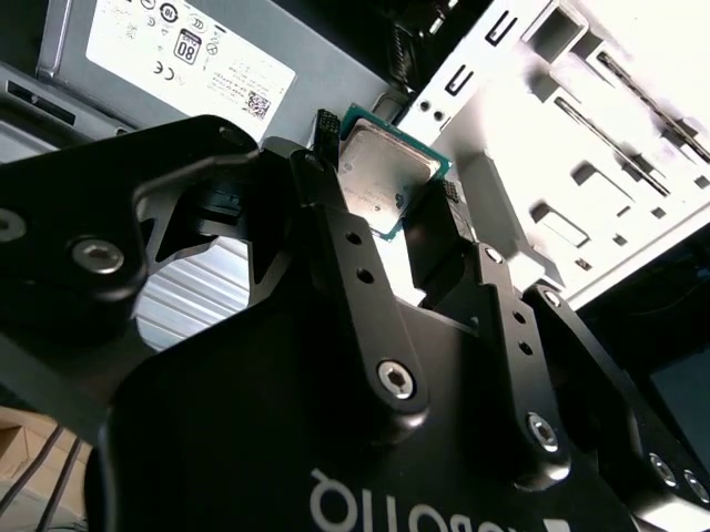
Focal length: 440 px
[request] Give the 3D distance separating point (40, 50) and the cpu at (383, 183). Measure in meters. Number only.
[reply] 0.156
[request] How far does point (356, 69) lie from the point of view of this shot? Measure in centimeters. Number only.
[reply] 18.0
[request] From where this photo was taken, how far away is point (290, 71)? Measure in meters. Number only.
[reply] 0.182
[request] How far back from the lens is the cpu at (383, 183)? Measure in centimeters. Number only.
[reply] 14.9
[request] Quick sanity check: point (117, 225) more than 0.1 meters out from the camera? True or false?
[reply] False.
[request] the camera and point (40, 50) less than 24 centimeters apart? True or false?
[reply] True.
